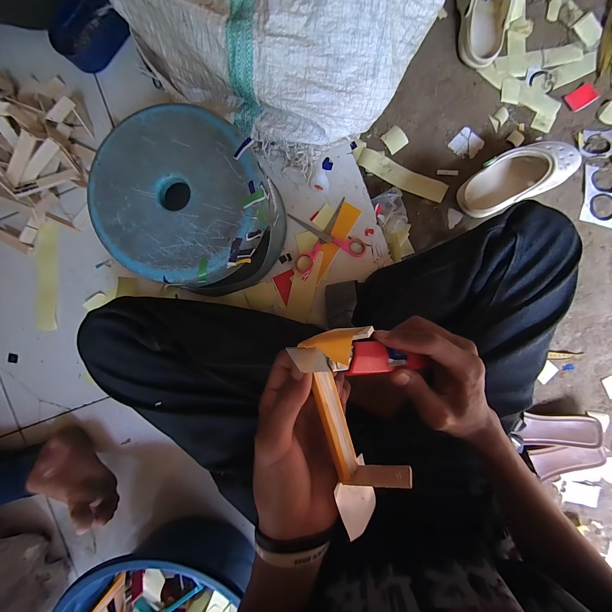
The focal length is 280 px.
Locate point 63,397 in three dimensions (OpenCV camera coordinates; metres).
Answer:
(-0.472, 0.179, 0.536)

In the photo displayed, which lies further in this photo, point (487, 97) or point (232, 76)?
point (487, 97)

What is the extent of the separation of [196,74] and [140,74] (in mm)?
205

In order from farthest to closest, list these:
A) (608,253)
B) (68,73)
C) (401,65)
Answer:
(608,253) > (68,73) > (401,65)

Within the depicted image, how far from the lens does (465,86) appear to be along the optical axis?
2.012 feet

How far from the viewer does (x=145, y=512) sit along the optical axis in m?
0.54

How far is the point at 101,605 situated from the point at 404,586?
0.56m

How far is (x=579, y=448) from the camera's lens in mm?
550

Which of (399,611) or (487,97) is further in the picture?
(487,97)

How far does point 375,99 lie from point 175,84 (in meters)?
0.32

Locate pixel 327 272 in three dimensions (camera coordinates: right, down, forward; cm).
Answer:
(3.9, -6.1, 50.2)

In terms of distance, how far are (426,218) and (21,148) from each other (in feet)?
2.43

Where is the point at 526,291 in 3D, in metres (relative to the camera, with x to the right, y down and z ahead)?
(0.289, -0.018, 0.362)

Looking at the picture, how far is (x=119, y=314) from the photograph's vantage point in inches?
13.59

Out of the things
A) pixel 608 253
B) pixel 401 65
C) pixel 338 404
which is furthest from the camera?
pixel 608 253

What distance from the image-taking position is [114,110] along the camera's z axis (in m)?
0.52

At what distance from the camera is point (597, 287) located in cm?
56.6

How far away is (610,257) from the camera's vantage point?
22.33 inches

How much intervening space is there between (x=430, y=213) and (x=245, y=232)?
43.5cm

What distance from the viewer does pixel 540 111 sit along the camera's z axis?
0.63m

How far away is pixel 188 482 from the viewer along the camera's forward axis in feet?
1.79

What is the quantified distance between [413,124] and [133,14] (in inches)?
20.75

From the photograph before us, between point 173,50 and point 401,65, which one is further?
point 401,65
